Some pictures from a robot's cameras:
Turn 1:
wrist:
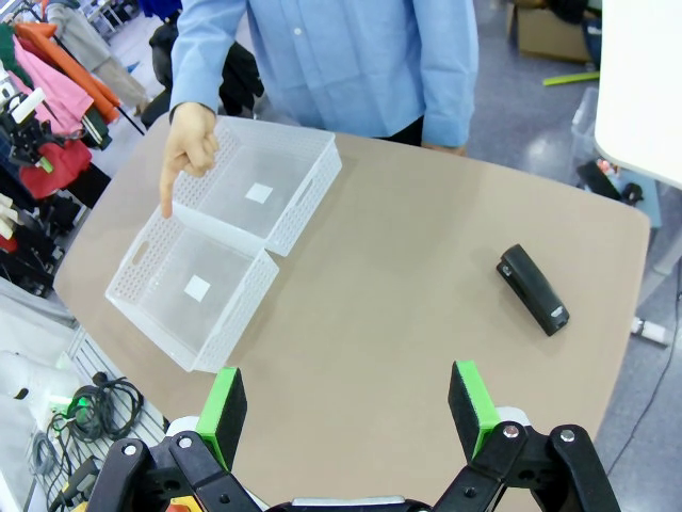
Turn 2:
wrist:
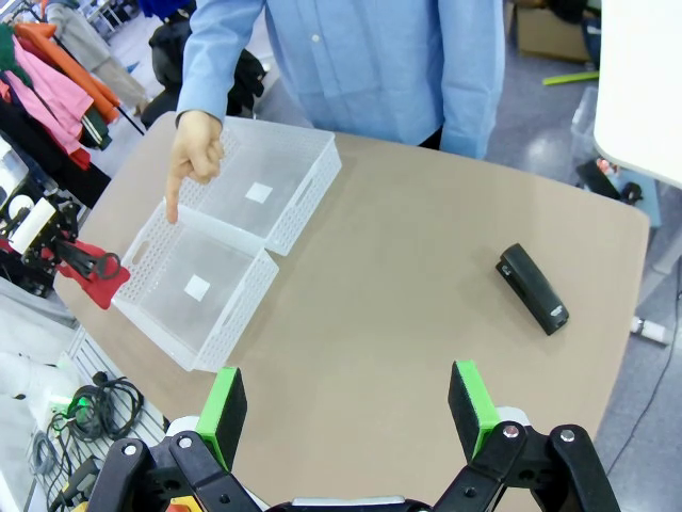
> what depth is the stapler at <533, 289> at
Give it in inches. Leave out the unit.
16.6
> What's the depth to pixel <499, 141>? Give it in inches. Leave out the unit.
65.3
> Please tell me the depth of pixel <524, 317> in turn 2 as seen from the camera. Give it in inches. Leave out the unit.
17.9
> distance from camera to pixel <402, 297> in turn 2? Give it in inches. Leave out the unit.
20.6
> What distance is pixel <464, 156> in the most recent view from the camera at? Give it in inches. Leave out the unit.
24.5
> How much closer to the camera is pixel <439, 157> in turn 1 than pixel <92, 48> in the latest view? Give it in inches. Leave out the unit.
57.9
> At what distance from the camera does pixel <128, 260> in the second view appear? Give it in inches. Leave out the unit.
25.7
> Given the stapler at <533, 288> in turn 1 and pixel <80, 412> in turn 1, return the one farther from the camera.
pixel <80, 412> in turn 1
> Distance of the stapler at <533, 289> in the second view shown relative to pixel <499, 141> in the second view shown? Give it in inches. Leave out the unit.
57.8
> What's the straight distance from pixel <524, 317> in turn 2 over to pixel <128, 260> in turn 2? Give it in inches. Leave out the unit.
26.4
